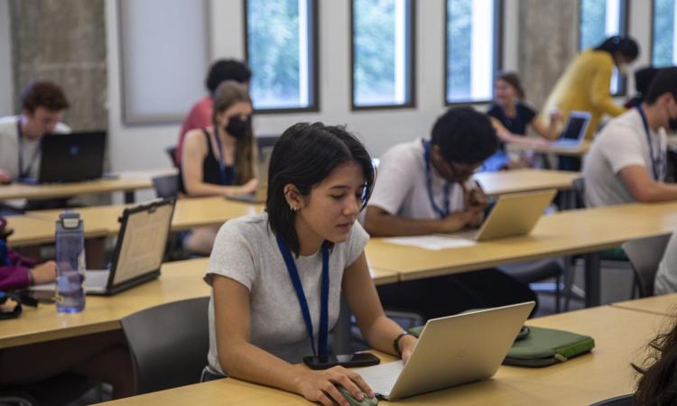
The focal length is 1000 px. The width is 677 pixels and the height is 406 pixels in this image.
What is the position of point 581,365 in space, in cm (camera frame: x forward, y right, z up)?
(240, 58, -39)

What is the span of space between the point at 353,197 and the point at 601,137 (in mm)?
2991

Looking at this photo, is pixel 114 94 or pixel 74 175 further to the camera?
pixel 114 94

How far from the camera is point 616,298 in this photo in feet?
15.0

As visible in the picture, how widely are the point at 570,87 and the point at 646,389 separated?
826 centimetres

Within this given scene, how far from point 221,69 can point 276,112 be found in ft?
7.56

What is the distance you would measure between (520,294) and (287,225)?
1860 millimetres

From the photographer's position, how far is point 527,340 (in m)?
2.51

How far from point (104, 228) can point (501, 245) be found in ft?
5.64

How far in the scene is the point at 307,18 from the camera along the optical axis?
30.3ft

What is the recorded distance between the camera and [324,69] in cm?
932

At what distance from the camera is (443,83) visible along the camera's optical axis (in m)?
10.2

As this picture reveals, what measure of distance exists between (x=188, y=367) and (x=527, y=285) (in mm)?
1954

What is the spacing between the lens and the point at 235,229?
2520 millimetres

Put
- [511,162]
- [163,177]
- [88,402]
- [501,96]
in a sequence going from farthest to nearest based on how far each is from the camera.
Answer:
[501,96] > [511,162] > [163,177] > [88,402]

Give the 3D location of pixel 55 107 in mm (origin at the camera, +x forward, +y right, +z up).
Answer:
(6031, -1704, 573)

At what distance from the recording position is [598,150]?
514 centimetres

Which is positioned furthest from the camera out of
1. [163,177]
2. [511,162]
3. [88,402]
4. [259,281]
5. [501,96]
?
[501,96]

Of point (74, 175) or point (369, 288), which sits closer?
point (369, 288)

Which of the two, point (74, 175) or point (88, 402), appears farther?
point (74, 175)

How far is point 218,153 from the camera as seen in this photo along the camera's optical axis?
533 cm

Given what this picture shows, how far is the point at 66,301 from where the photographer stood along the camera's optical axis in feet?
9.76

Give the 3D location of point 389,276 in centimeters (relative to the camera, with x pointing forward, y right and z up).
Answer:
(338, 17, -25)
